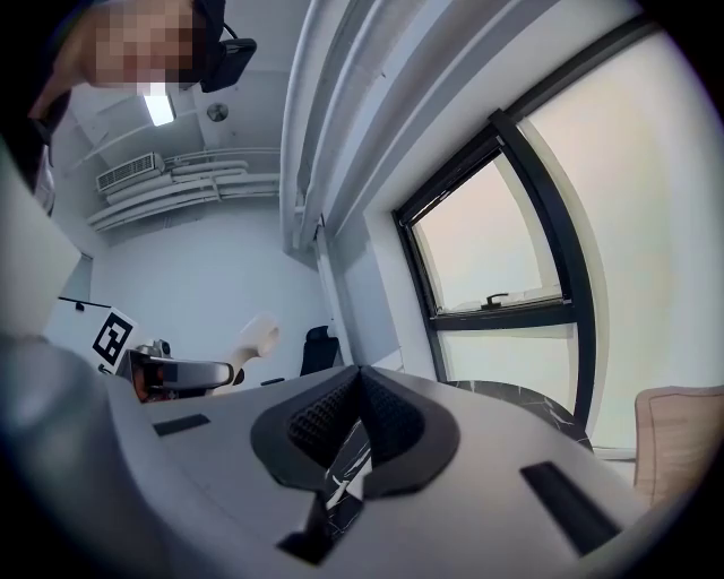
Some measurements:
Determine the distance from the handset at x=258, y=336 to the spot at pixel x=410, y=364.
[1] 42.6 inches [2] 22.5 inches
1
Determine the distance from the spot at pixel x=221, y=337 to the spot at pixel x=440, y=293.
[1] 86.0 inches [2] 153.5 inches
1
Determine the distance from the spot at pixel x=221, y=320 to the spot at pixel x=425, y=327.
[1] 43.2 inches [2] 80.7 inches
2
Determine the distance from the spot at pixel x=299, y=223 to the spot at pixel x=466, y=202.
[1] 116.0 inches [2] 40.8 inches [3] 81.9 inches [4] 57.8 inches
4
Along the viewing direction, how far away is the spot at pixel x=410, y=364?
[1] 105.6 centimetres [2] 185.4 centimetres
1
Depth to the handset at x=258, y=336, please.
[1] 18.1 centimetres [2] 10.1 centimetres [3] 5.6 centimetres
1
